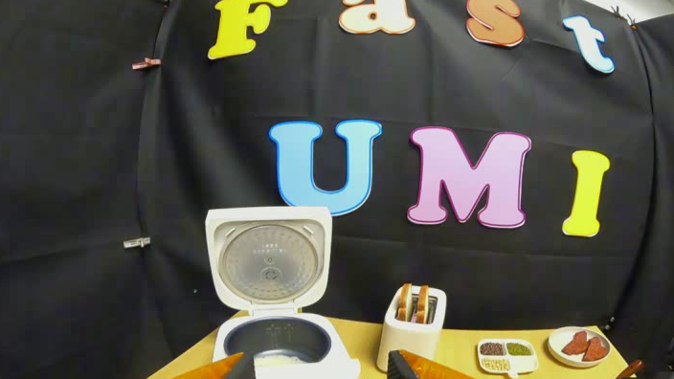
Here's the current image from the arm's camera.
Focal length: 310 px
Which is farther away in this picture, the rice cooker near <287, 374> or the point at <305, 182>? point at <305, 182>
Range to the point at <439, 51>? Measure in cm. Roughly is fine. Leave out the unit. 80
Let me know the depth of the point at <364, 327>. Measure in cm. Roughly is fine. Leave out the unit. 80
